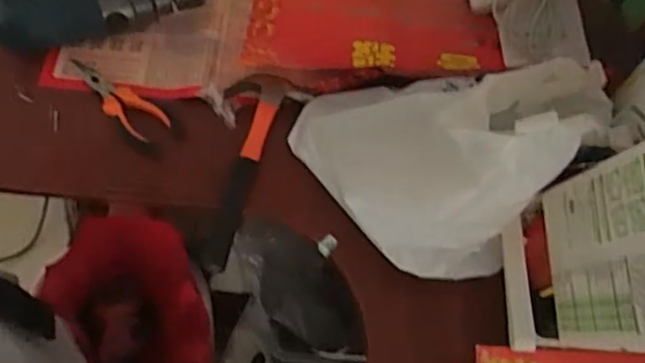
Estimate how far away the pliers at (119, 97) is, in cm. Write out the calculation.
Edges: (70, 60), (170, 128)
Real span parallel to the image plane ≈ 13.7 cm
Apparent span = √((170 - 70)² + (128 - 60)²) = 121 px
Focal length ≈ 650 px
Distance = focal length × real span / apparent span = 650 × 13.7 / 121 = 73.6 cm
